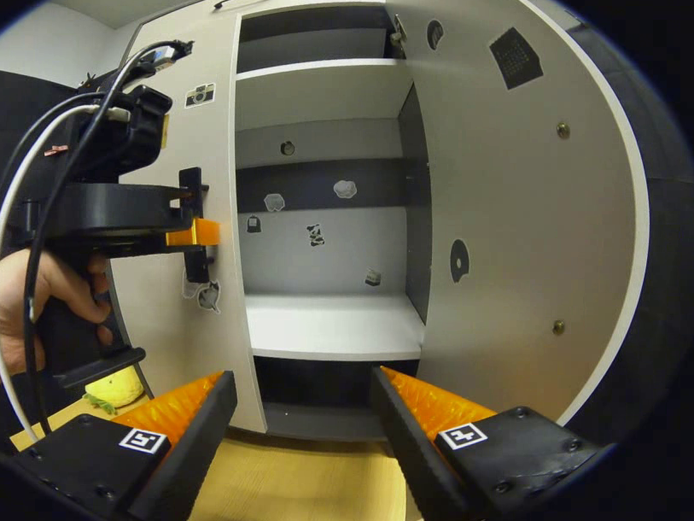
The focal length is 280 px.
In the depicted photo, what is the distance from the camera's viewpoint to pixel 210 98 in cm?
25.1

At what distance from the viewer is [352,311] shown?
0.501 m

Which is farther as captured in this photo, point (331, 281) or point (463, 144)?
point (331, 281)

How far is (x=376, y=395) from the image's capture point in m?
0.140

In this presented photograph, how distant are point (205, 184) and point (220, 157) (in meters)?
0.041

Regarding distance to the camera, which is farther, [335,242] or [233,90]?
[335,242]

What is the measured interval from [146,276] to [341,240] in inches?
15.60

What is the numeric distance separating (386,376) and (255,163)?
1.873 feet

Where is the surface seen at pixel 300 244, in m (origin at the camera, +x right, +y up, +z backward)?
(-0.103, 0.039, -0.592)

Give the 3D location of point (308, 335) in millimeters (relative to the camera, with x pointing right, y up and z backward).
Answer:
(-56, -132, -405)

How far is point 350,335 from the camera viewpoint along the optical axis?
15.99 inches

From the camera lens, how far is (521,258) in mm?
135

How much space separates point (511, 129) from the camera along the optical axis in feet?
0.393

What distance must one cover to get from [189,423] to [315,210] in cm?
53.4

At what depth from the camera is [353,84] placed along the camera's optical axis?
0.357m

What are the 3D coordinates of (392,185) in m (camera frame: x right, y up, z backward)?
(0.101, 0.179, -0.561)

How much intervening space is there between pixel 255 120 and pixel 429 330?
0.555 metres

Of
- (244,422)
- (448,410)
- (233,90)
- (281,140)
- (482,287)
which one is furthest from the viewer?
(281,140)

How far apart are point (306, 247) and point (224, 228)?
31.4 centimetres

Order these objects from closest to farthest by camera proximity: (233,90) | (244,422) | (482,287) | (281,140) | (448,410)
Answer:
(448,410), (482,287), (233,90), (244,422), (281,140)

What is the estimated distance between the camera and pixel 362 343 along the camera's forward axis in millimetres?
376

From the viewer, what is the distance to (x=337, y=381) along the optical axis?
20.97 inches
